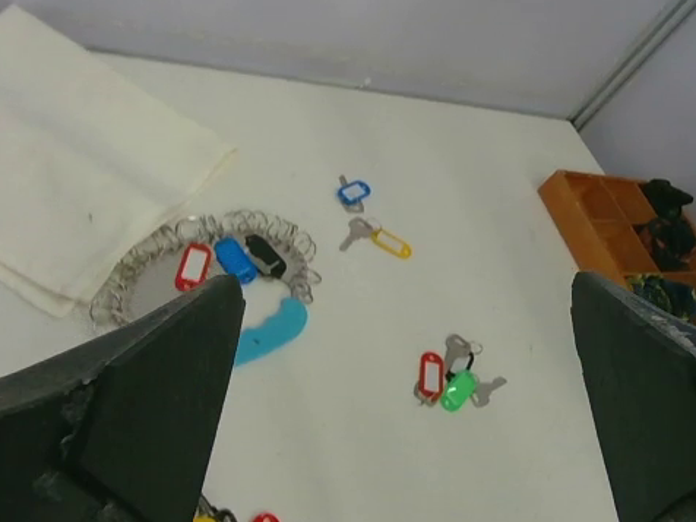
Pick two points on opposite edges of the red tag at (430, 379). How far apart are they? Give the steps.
Actual size ≈ 4.5 cm
Opposite edges: (429, 399), (433, 353)
Apparent size = √((433 − 429)² + (399 − 353)²) = 46 px
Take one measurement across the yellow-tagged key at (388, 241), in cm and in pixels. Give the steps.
Actual size ≈ 4.6 cm
Opposite edges: (373, 232), (409, 254)
Apparent size = √((409 − 373)² + (254 − 232)²) = 42 px
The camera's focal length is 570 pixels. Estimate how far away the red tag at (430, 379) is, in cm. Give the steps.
Distance from the camera = focal length × actual size / apparent size = 570 × 4.5 / 46 = 55.8 cm
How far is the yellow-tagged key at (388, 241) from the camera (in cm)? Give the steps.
Distance from the camera = focal length × actual size / apparent size = 570 × 4.6 / 42 = 62.4 cm
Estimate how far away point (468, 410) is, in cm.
53.2
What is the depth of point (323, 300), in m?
0.53
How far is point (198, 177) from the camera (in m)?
0.54
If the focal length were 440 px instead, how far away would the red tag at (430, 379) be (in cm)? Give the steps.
Distance from the camera = focal length × actual size / apparent size = 440 × 4.5 / 46 = 43.0 cm
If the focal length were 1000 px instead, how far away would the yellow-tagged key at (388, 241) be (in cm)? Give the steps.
Distance from the camera = focal length × actual size / apparent size = 1000 × 4.6 / 42 = 109.5 cm
